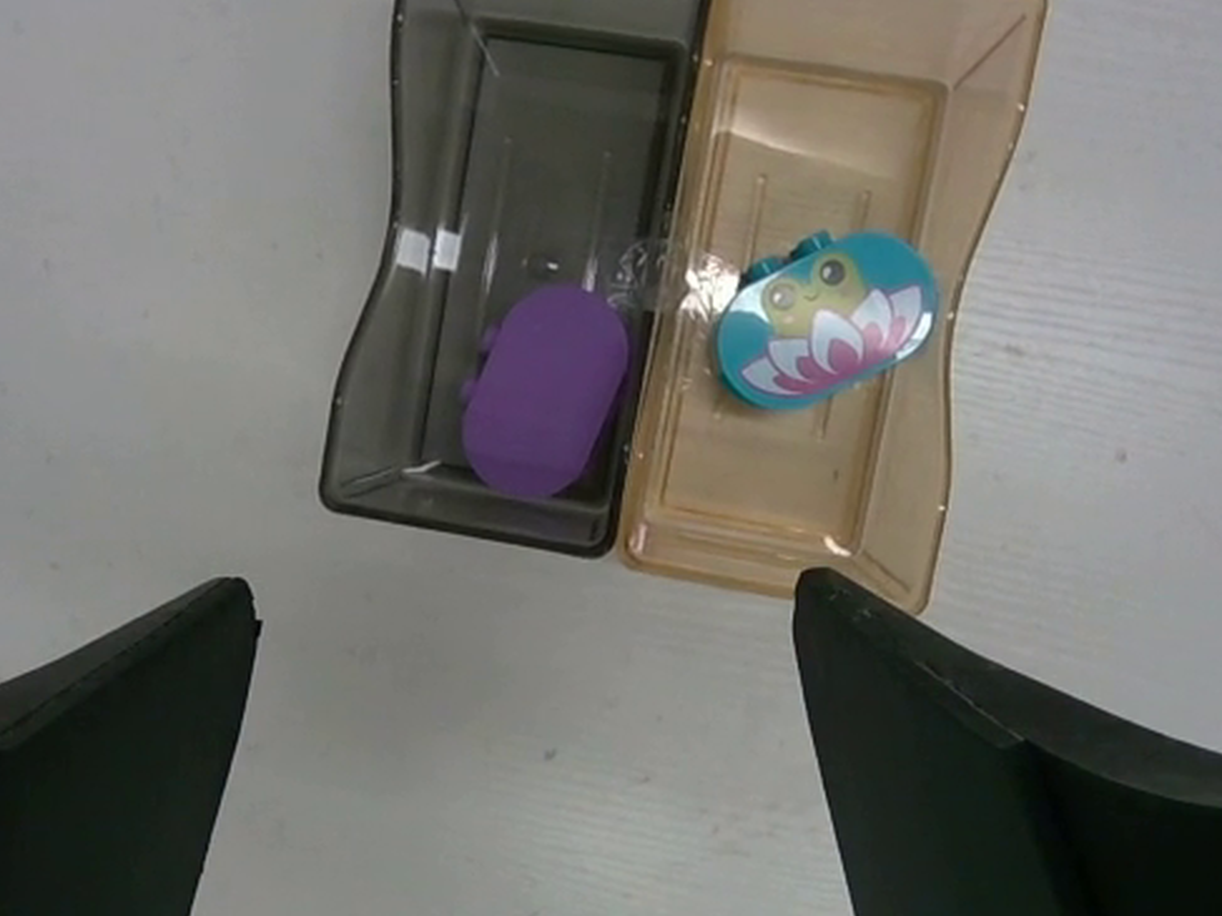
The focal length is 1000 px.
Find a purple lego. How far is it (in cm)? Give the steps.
Position in the image: (555, 370)
Endpoints: (500, 490), (586, 292)
Size in the image = √((586 - 500)² + (490 - 292)²) = 216 px
True size ≈ 6.2 cm
Depth = focal length × true size / size in the image = 1000 × 6.2 / 216 = 28.7 cm
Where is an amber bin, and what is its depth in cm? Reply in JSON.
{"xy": [861, 84], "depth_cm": 30.0}
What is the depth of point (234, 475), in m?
0.331
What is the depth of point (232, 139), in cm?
32.3
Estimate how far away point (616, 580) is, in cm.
32.1
